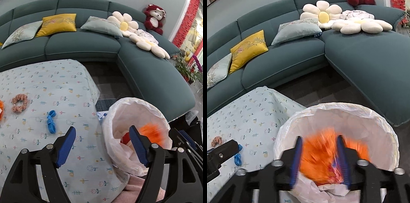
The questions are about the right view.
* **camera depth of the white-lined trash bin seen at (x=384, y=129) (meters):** 0.222
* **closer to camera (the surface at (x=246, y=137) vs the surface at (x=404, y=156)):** surface at (x=246, y=137)
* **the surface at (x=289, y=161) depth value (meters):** 0.084
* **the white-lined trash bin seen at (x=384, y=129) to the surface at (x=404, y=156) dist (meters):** 0.532
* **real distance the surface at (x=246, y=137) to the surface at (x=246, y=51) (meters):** 0.904
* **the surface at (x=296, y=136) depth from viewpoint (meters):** 0.294
